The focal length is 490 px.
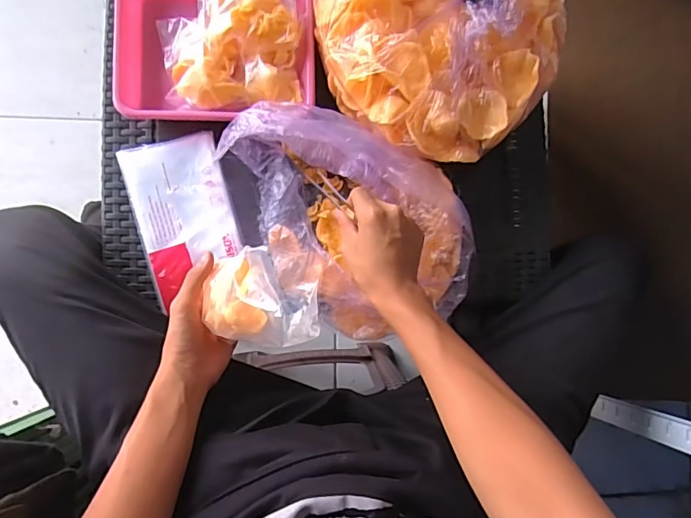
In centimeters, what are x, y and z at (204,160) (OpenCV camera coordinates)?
(-16.5, -11.6, 57.0)

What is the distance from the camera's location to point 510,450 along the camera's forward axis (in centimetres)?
34.5

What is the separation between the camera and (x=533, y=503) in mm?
321

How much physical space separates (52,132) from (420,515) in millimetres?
992

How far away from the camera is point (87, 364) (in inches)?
17.17

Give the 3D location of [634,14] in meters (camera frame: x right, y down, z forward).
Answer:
(0.508, -0.430, 0.856)

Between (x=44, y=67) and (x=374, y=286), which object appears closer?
(x=374, y=286)

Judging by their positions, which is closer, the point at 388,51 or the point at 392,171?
the point at 388,51

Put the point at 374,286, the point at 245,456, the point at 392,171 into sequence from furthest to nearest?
the point at 392,171 > the point at 374,286 > the point at 245,456

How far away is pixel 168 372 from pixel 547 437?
1.042ft

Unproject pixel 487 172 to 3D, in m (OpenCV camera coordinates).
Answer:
(0.180, -0.110, 0.619)

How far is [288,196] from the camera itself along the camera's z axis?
554mm

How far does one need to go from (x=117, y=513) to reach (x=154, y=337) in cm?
15.7

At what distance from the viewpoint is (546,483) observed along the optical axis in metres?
0.32

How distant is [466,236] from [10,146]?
0.92 m

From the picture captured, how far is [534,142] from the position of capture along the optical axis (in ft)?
2.04

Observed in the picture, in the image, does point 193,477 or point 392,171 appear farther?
point 392,171

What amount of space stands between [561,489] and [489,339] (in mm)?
232

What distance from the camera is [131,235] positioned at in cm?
56.6

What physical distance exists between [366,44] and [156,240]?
31.4cm

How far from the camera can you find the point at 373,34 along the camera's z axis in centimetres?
49.9

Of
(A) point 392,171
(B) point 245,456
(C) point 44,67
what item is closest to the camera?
(B) point 245,456

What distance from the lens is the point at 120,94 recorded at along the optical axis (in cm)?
53.9
